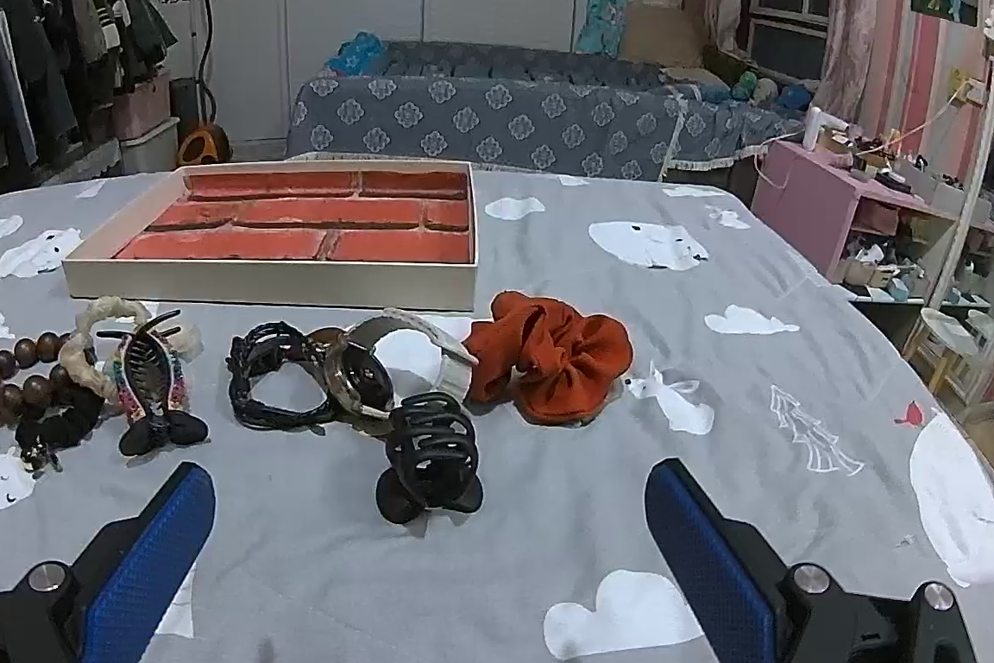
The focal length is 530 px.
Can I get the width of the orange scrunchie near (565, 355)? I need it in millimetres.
It's about 81 mm across.
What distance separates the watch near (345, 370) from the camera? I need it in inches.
About 10.8 in.
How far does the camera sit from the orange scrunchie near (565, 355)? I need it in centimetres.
About 27.8 cm.
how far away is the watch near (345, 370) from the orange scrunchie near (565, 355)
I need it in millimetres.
roughly 117 mm
